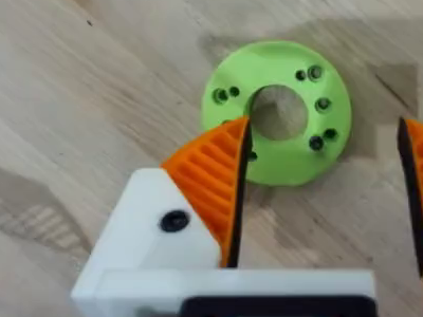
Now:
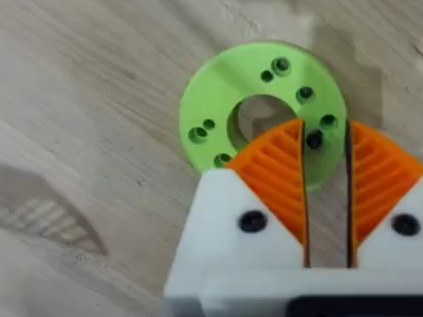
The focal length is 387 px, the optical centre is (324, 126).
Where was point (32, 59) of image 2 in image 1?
[48, 81]
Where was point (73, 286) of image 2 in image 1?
[61, 292]
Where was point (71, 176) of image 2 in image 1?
[70, 186]
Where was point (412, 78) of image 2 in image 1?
[375, 103]
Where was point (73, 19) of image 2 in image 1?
[86, 48]
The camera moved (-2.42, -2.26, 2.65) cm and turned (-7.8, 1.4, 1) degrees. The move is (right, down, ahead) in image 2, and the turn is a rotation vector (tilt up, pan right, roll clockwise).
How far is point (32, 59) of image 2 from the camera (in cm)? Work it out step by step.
In image 1: (48, 81)
Lens distortion: small
With the camera's turn undone = (48, 81) rotated by (7.8, -1.4, -1) degrees = (25, 30)
Disparity in y = 30 - 59 = -29 px
Pixels from centre = 30 - 126 = -96 px
Depth = (focal length * move down - pixels from centre * move ahead) / disparity = (387 * (-2.26) - (-96) * 2.65) / (-29) = (-874.62 - (-254.4)) / (-29) = -620.22 / (-29) = 21.4 cm
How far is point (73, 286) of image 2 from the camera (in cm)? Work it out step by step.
In image 1: (61, 292)
Lens distortion: small
With the camera's turn undone = (61, 292) rotated by (7.8, -1.4, -1) degrees = (62, 239)
Disparity in y = 239 - 286 = -47 px
Pixels from centre = 239 - 126 = 113 px
Depth = (focal length * move down - pixels from centre * move ahead) / disparity = (387 * (-2.26) - 113 * 2.65) / (-47) = (-874.62 - 299.45) / (-47) = -1174.07 / (-47) = 25.0 cm
